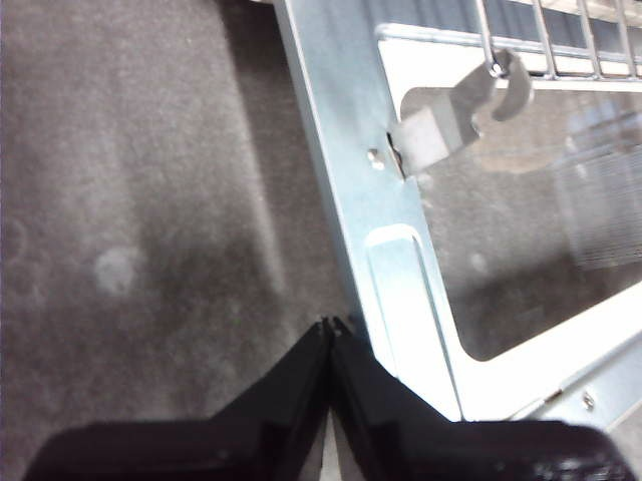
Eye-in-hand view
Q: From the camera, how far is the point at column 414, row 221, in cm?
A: roughly 12.7 cm
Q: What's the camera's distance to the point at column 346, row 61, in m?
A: roughly 0.124 m
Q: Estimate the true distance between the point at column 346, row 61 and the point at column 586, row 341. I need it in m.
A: roughly 0.136 m
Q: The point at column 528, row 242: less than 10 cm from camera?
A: no
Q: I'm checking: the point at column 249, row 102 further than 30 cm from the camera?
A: no
